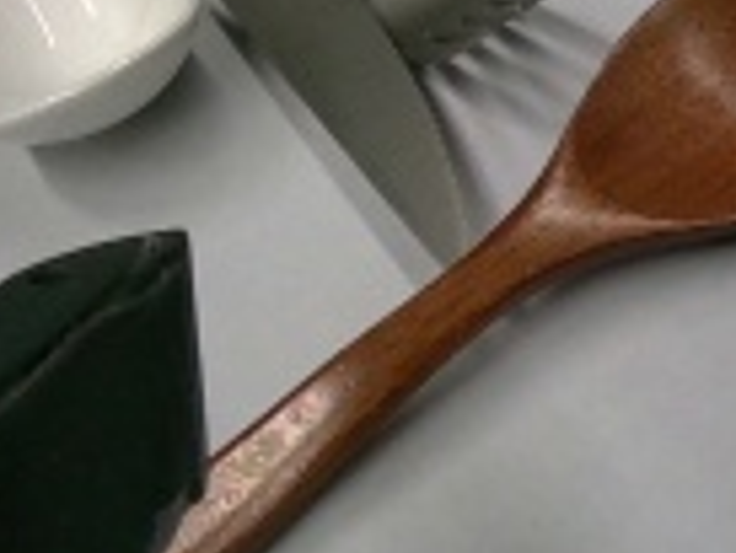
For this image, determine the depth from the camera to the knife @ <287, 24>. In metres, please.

It's about 0.21 m away.

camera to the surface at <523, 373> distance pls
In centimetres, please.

Its depth is about 15 cm.

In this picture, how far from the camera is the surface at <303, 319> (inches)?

The surface at <303, 319> sits about 7 in away.

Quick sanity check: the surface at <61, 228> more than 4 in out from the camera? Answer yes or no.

yes

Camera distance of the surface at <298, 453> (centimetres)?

About 15 cm from the camera.

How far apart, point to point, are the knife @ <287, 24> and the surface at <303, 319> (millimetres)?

Straight line: 61 mm.

